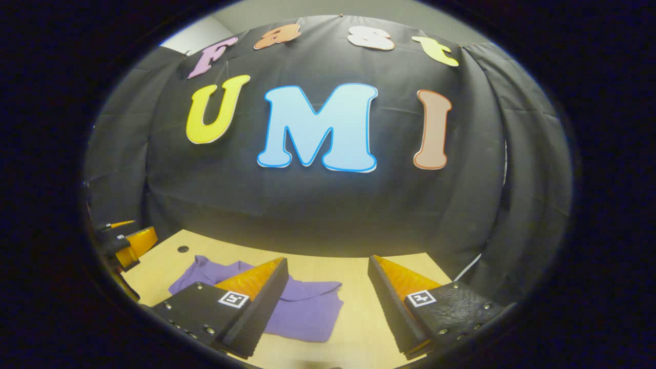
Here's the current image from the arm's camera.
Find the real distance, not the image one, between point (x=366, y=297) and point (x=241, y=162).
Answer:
586 mm
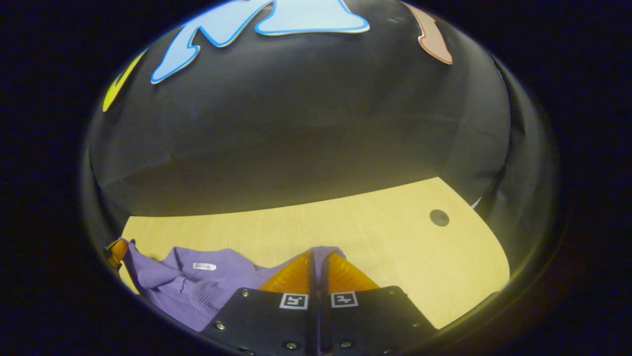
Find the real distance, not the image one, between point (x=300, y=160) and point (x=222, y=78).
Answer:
203 mm
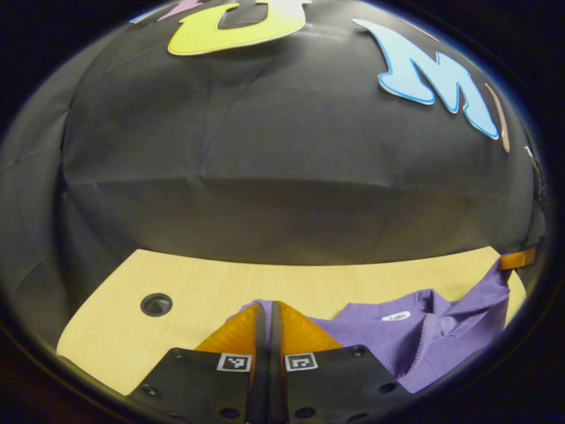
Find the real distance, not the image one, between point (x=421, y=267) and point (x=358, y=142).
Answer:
360 mm
